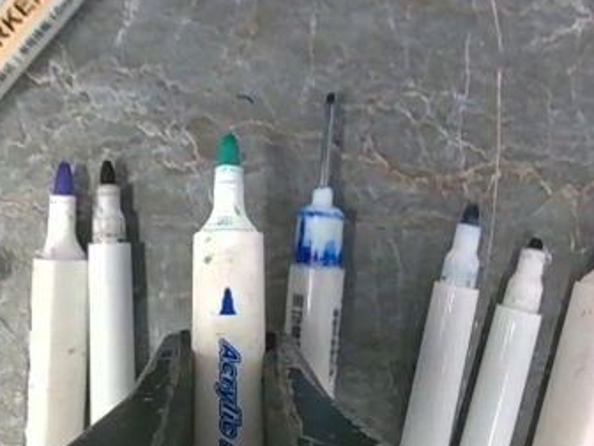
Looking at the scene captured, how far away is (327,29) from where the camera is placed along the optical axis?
0.162 meters

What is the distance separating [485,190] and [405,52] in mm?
33

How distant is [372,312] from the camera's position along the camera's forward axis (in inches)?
6.34

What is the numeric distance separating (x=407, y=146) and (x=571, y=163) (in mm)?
33

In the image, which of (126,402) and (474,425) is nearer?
(126,402)

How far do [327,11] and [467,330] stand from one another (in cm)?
7.1

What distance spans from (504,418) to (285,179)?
0.066 m

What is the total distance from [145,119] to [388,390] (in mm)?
77

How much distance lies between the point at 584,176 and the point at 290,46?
0.215 feet

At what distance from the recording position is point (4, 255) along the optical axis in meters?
0.165

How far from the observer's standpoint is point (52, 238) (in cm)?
15.7

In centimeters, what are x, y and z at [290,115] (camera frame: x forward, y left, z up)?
(16.2, 0.2, 2.2)

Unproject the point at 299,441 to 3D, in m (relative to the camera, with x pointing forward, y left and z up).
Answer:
(0.091, 0.000, -0.026)

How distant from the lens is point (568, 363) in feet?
0.514

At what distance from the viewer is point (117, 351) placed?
0.156 m

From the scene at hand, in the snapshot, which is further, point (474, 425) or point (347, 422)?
point (474, 425)

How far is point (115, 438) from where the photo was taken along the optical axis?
90mm

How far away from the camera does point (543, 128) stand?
0.525ft

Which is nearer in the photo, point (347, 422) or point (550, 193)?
point (347, 422)

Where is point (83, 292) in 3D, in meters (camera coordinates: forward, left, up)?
(0.158, 0.045, -0.015)

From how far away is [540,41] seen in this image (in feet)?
0.526
